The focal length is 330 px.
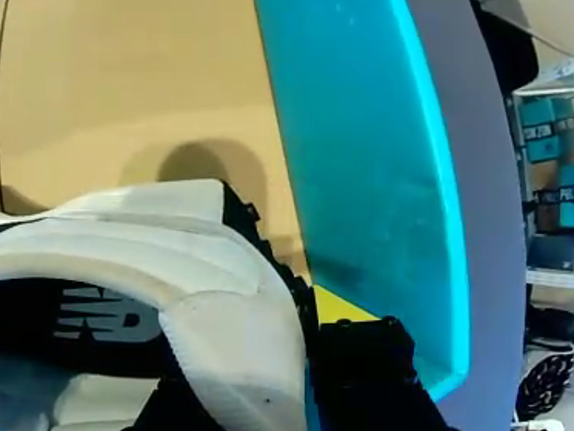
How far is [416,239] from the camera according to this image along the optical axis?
0.123 metres

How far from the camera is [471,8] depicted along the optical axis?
324mm

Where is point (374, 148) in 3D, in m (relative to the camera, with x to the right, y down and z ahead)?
(0.038, -0.028, 0.134)

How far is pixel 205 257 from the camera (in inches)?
3.34

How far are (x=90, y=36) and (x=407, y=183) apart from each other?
224 mm

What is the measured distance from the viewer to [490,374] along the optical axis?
13.41 inches

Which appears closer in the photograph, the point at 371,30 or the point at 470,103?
the point at 371,30

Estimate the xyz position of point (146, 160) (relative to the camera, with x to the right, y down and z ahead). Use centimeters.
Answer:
(-9.1, -3.3, 19.4)

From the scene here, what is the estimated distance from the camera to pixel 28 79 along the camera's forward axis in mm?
158

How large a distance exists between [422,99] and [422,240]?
0.054 m

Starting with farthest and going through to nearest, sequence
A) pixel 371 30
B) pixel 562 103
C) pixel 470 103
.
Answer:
pixel 562 103 > pixel 470 103 > pixel 371 30

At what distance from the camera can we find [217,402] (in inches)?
2.50

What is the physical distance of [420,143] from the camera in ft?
0.354

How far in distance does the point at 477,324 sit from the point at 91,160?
0.410 meters

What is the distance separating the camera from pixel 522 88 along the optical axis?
93.4 cm

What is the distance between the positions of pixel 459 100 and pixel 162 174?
1.000ft

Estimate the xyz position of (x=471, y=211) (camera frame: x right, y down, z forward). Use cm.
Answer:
(19.7, 0.2, 30.7)

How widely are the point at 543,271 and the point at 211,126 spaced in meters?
1.281

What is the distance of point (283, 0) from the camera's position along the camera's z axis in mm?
170

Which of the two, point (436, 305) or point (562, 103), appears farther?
point (562, 103)

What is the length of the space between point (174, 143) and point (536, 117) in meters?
1.279

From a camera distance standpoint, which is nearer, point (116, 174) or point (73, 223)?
point (73, 223)

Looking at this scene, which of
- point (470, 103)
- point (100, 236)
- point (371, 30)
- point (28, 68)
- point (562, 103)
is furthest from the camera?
point (562, 103)
